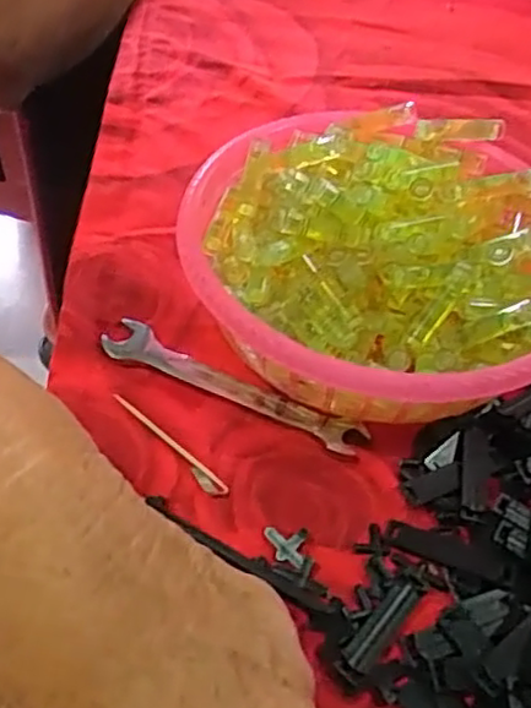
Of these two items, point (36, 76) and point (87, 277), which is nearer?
point (87, 277)

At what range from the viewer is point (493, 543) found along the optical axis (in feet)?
0.971

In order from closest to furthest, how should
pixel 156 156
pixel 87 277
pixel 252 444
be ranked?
pixel 252 444
pixel 87 277
pixel 156 156

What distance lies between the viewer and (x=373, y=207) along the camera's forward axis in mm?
350

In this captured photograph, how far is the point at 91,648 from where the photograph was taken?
0.144 meters

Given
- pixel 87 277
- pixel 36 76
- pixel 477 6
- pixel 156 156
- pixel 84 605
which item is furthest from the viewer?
pixel 477 6

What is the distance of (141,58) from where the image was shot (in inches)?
19.36

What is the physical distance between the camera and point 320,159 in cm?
35.8

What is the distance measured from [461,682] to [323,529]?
6.8cm

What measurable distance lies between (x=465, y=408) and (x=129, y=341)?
143 millimetres

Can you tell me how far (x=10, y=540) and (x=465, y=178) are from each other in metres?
0.286

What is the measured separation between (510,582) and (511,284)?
0.401ft

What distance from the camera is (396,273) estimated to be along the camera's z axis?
1.118 ft

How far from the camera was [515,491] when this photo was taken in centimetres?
31.4

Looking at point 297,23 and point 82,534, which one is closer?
point 82,534

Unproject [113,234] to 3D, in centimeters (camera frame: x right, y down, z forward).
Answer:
(-7.5, -5.9, 38.6)

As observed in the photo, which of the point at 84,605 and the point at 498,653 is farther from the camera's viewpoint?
the point at 498,653

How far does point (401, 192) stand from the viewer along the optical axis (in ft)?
1.170

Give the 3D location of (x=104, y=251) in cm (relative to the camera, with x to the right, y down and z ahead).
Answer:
(-7.8, -5.0, 37.9)

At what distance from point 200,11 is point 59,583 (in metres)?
0.478

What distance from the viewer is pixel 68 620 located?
143 millimetres

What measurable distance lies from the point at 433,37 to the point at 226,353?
12.30 inches

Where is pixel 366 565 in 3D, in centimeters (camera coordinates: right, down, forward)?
(3.6, 7.7, 29.2)
